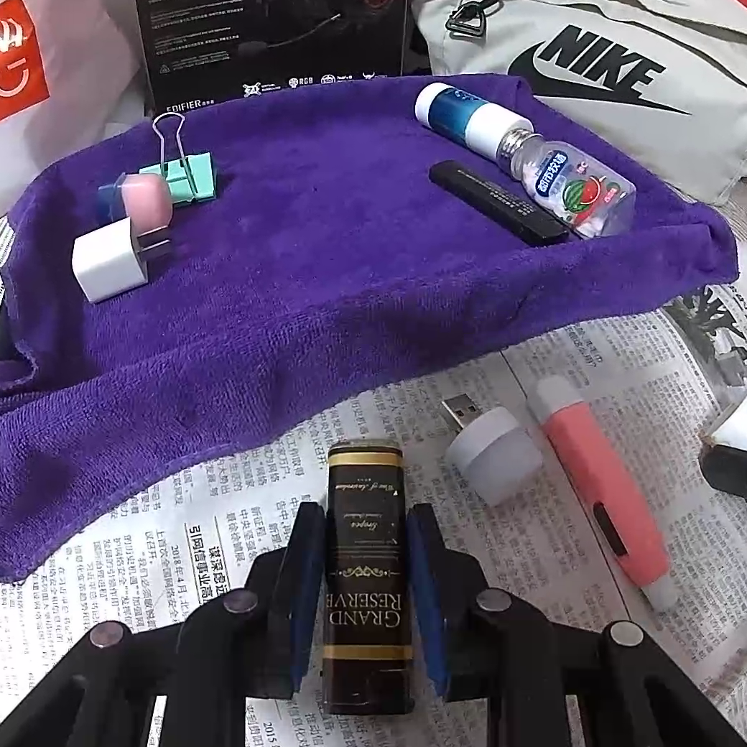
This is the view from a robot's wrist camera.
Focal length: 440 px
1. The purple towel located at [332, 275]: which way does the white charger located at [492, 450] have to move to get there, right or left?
Left
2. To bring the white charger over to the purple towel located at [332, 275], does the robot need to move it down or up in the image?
Up
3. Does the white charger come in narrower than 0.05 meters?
Yes
